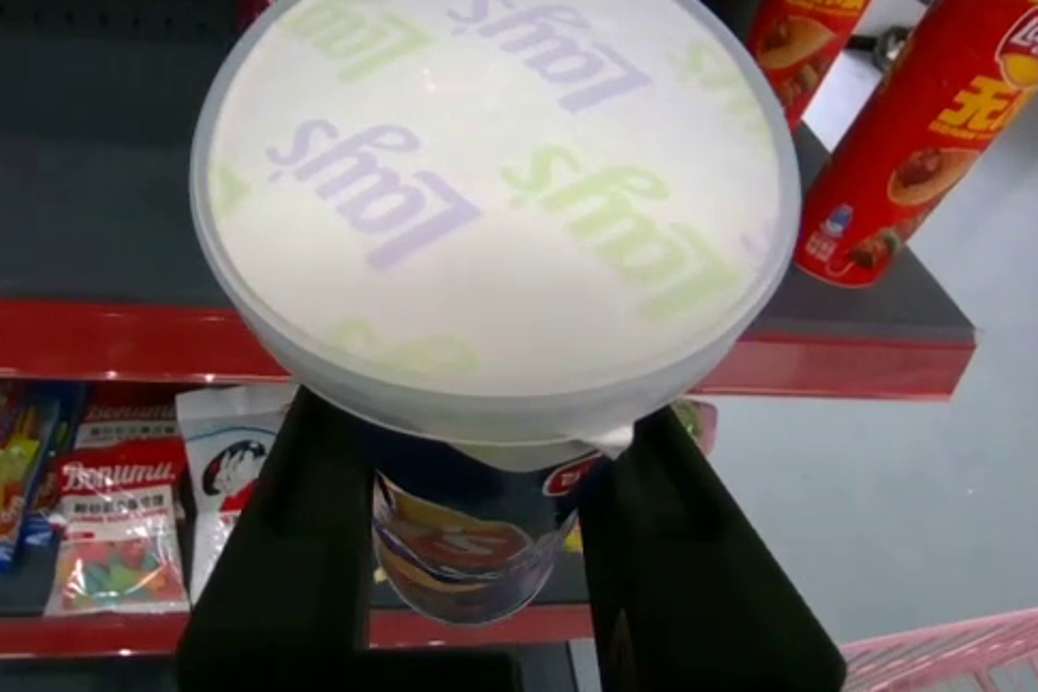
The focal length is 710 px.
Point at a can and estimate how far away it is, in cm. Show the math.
Location: (998, 33)
Opposite edges: (893, 69), (983, 148)
Apparent size = √((983 − 893)² + (148 − 69)²) = 120 px
Real size ≈ 6.1 cm
Distance = focal length × real size ÷ apparent size = 710 × 6.1 ÷ 120 = 36.1 cm
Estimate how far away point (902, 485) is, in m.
1.645
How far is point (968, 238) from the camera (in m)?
2.436
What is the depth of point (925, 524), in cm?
159.3
